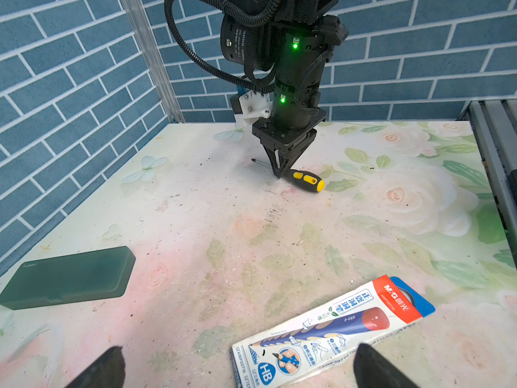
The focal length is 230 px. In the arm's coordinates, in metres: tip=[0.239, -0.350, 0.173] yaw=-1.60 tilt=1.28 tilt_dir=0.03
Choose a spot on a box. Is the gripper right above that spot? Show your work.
Box: at (331, 335)
Going straight down, the gripper lands: below the picture
Gap right in the picture ≈ 0.059 m
Gap up in the picture ≈ 0.050 m
Picture right, in the arm's axes = (cos(yaw), sin(yaw)) = (cos(-1.60), sin(-1.60)) = (-0.029, -1.000)
Picture up, in the arm's axes = (-sin(yaw), cos(yaw)) = (1.000, -0.029)
Move = gap right × picture right + gap up × picture up = 0.059 × (-0.029, -1.000) + 0.050 × (1.000, -0.029) = (0.048, -0.060) m
New position = tip + move = (0.239, -0.350) + (0.048, -0.060) = (0.287, -0.410) m
Distance to move = √(0.048² + (-0.060)²) = 0.077 m
Lined up (within 0.02 m)? 0.077 ≥ 0.02, so no
